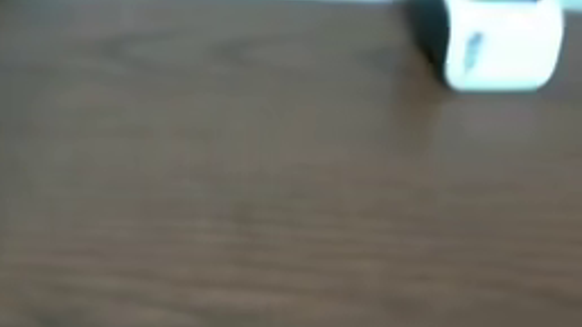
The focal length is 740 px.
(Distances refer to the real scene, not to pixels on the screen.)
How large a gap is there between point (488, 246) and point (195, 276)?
6.27 inches

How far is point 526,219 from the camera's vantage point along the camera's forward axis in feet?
1.393

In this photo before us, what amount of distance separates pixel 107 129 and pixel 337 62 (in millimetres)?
184

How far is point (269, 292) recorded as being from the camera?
364mm

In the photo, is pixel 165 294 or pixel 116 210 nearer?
pixel 165 294

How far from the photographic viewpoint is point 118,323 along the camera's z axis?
1.123 ft

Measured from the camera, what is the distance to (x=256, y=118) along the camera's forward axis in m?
0.481

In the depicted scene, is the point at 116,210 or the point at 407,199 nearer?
the point at 116,210

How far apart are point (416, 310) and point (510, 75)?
23.4cm

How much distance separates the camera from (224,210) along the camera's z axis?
0.408 m

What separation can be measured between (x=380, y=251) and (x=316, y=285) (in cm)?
4.4

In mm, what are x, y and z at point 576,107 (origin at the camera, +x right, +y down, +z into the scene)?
(211, -42, 531)

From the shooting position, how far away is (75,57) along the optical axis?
0.523m

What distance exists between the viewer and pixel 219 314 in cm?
35.0

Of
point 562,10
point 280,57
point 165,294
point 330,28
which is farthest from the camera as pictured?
point 562,10

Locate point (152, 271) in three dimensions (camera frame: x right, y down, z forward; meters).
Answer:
(-0.068, 0.053, 0.369)

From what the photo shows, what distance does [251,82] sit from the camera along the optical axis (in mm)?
516

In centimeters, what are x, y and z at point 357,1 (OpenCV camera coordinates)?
(5.9, -14.4, 63.9)

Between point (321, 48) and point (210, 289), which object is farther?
point (321, 48)

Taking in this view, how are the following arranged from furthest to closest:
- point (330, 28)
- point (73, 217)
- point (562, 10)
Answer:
1. point (562, 10)
2. point (330, 28)
3. point (73, 217)

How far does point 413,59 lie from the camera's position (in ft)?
1.854

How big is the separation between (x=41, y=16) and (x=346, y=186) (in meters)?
0.287

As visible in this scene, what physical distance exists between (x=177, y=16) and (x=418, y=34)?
7.76 inches
